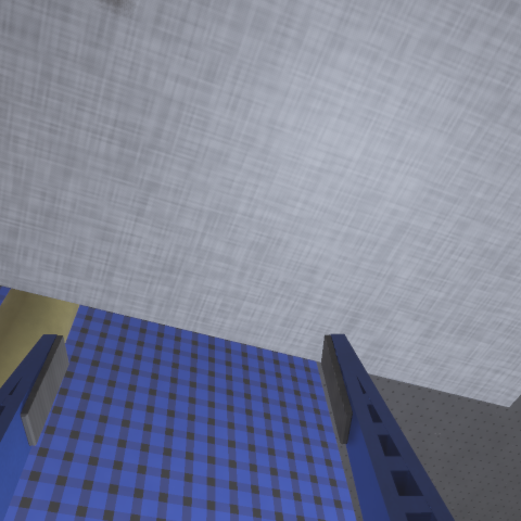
> Where's the surface at (x=76, y=28) relative to the claw, left or right? Answer in JSON.
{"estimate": "left"}
> Where's the surface at (x=398, y=361) relative to the claw, left or right? Answer in JSON.
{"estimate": "right"}
> How far forward is the surface at (x=398, y=361), measured from the fingertips along where the gripper points? I need it in m. Answer in JSON.
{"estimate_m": 0.207}
> By how much should the gripper move forward to bring its tips level with the surface at (x=76, y=28)? I need it in m. Answer in JSON.
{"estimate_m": 0.192}
> up or down in the cam view to aim at the surface at (x=76, y=28)
Answer in JSON.
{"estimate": "up"}
